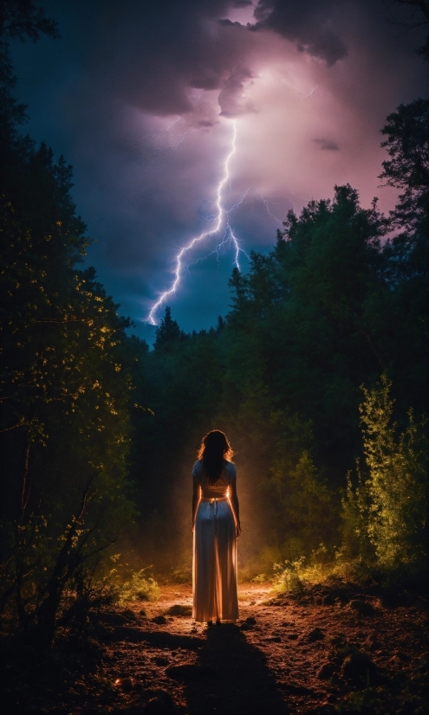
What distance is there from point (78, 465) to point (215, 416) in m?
10.4

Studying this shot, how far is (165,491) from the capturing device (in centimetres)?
2573

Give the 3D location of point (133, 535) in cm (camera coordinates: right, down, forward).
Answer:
(-367, 802, 2217)

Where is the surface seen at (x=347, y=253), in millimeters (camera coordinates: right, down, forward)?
(4350, -3426, 16156)

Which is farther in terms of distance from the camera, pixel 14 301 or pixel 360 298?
pixel 360 298

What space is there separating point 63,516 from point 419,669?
31.3 feet

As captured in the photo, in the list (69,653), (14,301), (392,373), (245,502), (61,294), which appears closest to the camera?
(69,653)

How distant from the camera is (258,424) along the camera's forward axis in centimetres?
1736

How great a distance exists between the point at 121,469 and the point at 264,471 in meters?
5.74

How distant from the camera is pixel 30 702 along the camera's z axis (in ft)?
10.8

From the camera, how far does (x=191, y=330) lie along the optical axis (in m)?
69.8

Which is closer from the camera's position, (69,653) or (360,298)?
(69,653)

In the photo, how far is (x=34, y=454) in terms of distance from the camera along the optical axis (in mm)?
10875

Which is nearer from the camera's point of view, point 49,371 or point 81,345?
point 49,371

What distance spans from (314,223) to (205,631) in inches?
704

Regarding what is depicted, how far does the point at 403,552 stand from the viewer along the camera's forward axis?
261 inches

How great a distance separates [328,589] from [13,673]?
468cm

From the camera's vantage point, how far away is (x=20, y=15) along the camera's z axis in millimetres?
9203

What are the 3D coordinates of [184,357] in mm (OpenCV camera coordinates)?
(-1800, 26, 29219)

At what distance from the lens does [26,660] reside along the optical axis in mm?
3822

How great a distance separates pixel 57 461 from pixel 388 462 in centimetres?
720

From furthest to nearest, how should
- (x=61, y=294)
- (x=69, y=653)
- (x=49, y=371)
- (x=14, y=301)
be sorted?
(x=61, y=294) > (x=14, y=301) > (x=49, y=371) > (x=69, y=653)

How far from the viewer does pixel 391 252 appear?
51.7 feet
